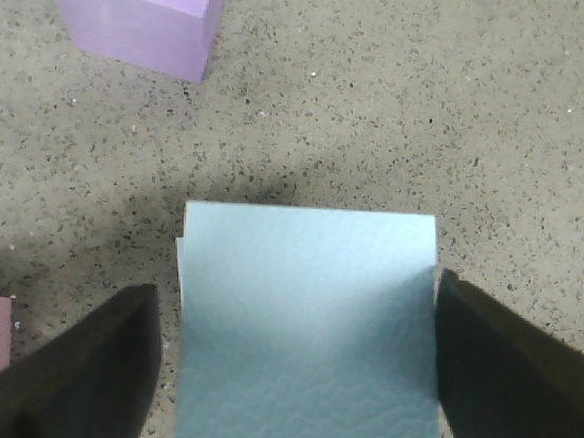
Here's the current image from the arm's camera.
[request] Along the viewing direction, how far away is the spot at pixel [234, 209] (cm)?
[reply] 11.6 cm.
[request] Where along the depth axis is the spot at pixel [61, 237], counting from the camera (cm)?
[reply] 22.6 cm.
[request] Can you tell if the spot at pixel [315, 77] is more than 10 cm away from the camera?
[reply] Yes.
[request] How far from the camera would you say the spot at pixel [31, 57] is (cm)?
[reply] 23.6 cm.
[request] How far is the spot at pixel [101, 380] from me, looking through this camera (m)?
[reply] 0.085 m.
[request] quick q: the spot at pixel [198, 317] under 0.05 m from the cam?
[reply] No.
